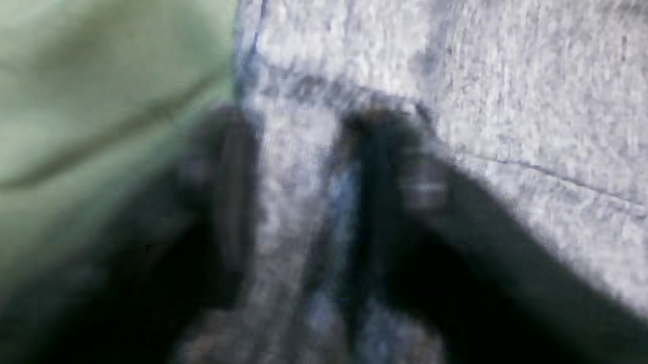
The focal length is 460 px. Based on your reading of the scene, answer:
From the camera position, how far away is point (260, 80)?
0.107m

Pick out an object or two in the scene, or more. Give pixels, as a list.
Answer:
- grey fabric (568, 77)

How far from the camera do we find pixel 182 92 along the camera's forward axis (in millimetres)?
105

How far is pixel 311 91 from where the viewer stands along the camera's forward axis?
4.31 inches

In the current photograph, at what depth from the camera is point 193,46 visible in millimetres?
107
